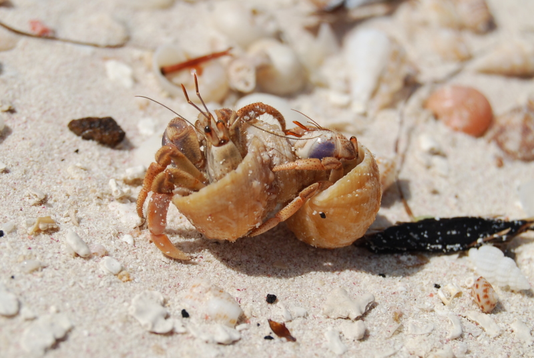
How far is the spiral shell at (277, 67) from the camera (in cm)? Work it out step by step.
Endpoints: (248, 47), (302, 88)
Real span ≈ 2.8 cm
Span in the image = √((302 − 248)² + (88 − 47)²) = 68 px
Focal length ≈ 1220 px
Depth = focal length × real span ÷ span in the image = 1220 × 2.8 ÷ 68 = 50.2 cm
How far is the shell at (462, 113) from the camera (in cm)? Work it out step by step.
Endpoints: (436, 90), (484, 132)
Real span ≈ 2.3 cm
Span in the image = √((484 − 436)² + (132 − 90)²) = 64 px
Depth = focal length × real span ÷ span in the image = 1220 × 2.3 ÷ 64 = 43.8 cm
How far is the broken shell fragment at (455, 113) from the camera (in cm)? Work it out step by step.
Endpoints: (435, 90), (483, 133)
Real span ≈ 2.3 cm
Span in the image = √((483 − 435)² + (133 − 90)²) = 64 px
Depth = focal length × real span ÷ span in the image = 1220 × 2.3 ÷ 64 = 43.8 cm
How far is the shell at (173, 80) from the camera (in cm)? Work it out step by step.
Endpoints: (152, 63), (229, 87)
Real span ≈ 3.3 cm
Span in the image = √((229 − 152)² + (87 − 63)²) = 81 px
Depth = focal length × real span ÷ span in the image = 1220 × 3.3 ÷ 81 = 49.7 cm
